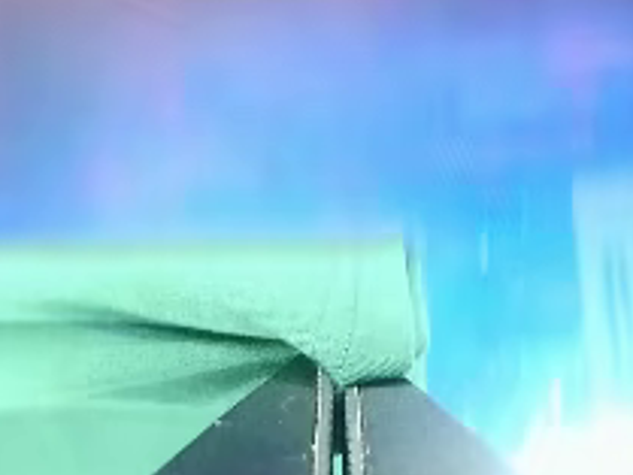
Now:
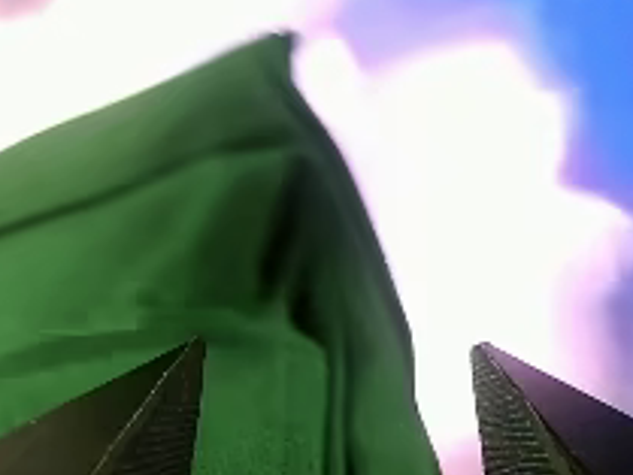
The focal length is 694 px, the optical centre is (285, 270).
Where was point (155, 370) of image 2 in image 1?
on the gripper
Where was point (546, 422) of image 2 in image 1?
on the gripper
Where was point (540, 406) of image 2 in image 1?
on the gripper
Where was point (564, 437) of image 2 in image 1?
on the gripper
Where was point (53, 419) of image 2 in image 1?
on the gripper
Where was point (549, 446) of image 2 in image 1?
on the gripper
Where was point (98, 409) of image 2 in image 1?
on the gripper
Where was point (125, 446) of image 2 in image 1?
on the gripper
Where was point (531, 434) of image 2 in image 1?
on the gripper
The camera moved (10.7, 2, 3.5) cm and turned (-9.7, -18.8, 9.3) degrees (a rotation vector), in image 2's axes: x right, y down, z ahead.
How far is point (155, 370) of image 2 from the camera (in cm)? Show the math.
In image 1: it moves with the camera, so can't triangulate
Depth by eye ≈ 15.3 cm
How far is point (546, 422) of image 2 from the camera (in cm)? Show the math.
In image 1: it moves with the camera, so can't triangulate
Depth by eye ≈ 13.7 cm
